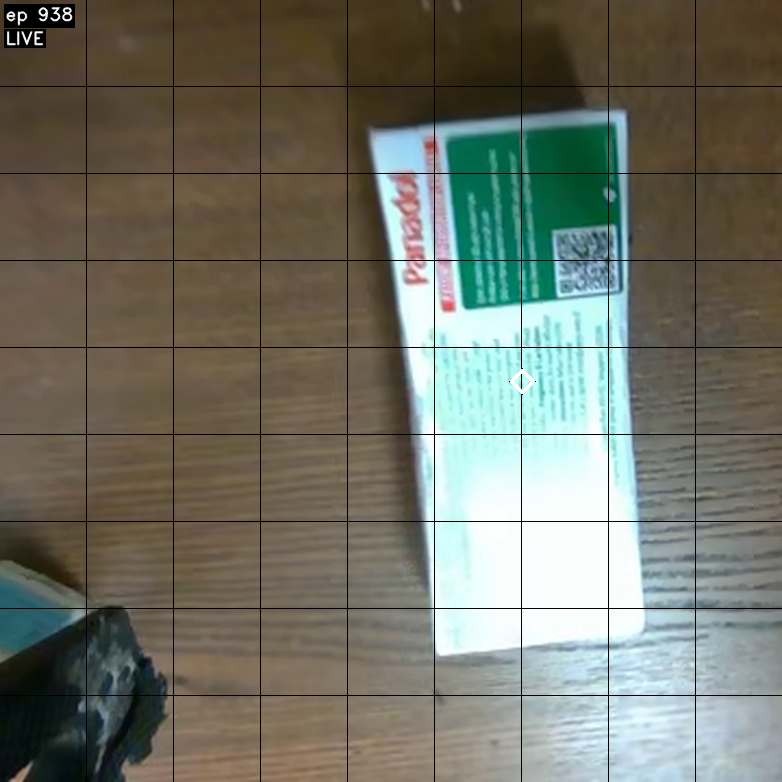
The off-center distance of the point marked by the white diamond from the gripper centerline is 11 millimetres to the right.
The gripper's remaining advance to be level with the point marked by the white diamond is 67 millimetres.
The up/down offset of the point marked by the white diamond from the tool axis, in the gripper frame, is 9 millimetres up.
